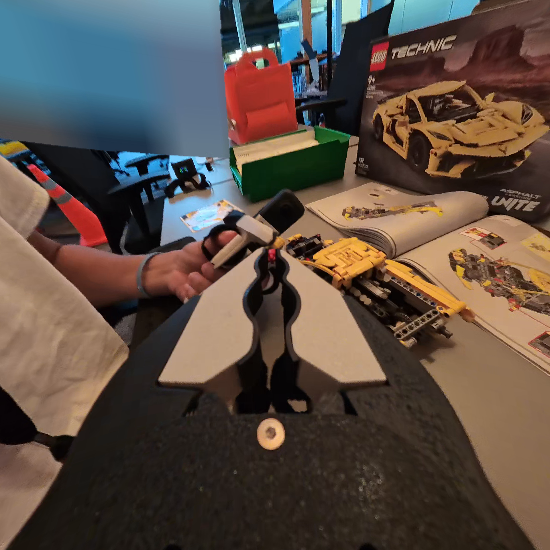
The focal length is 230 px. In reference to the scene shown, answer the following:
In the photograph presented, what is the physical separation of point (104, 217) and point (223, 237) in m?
1.02

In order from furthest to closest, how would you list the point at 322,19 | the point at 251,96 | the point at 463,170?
1. the point at 322,19
2. the point at 251,96
3. the point at 463,170

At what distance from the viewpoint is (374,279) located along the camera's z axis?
29.2cm

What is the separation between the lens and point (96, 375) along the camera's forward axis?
27.8 cm

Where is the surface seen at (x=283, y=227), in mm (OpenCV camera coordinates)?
(12, -67, 324)

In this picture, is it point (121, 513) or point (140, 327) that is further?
point (140, 327)

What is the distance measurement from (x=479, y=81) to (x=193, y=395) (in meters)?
0.55

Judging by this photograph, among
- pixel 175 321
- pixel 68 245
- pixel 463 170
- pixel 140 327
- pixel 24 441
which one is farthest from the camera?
pixel 463 170

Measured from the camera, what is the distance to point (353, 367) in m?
0.07

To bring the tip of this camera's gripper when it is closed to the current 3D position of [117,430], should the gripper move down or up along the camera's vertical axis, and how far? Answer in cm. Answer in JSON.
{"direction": "down", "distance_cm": 5.1}

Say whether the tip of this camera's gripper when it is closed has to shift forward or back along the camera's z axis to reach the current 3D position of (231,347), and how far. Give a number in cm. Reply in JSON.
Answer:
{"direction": "back", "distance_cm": 7.9}

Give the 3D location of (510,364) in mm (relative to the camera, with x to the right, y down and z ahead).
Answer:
(224, 85, 219)

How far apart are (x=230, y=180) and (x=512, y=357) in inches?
30.69

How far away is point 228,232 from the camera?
227 millimetres

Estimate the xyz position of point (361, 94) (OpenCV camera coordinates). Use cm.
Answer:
(42.2, -87.6, 112.1)

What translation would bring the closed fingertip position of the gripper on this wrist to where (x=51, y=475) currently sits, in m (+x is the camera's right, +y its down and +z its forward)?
(-0.184, 0.182, 0.039)

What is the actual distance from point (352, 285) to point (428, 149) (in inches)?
14.68

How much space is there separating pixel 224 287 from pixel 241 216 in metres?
0.14

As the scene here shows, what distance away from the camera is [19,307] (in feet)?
0.73

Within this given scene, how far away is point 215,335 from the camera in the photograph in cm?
7.8

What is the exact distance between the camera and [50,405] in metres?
0.23

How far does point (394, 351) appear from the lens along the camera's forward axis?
0.237 feet

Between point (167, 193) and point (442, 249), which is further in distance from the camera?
point (167, 193)

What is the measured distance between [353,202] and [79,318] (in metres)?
0.52

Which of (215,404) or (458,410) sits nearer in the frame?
(215,404)

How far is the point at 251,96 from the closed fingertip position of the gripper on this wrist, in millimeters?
1047

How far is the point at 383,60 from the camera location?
0.46 metres
